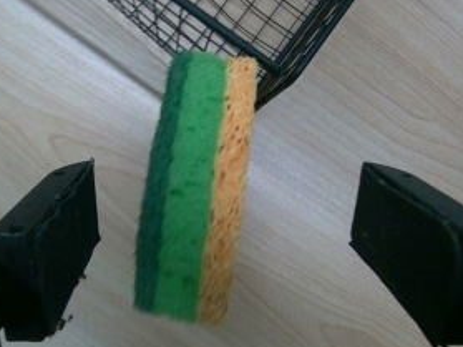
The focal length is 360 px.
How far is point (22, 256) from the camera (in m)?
0.065
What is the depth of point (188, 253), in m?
0.095
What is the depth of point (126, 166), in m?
0.195
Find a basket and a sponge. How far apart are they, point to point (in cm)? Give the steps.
Basket: pixel (259, 9), depth ~ 20.4 cm
Sponge: pixel (198, 168), depth ~ 9.5 cm
Difference across the image ~ 9.5 cm
Depth difference = 20.4 - 9.5 = 10.9 cm
Total distance = sqrt(difference across the image**2 + depth difference**2) = sqrt(9.5**2 + 10.9**2) = 14.5 cm
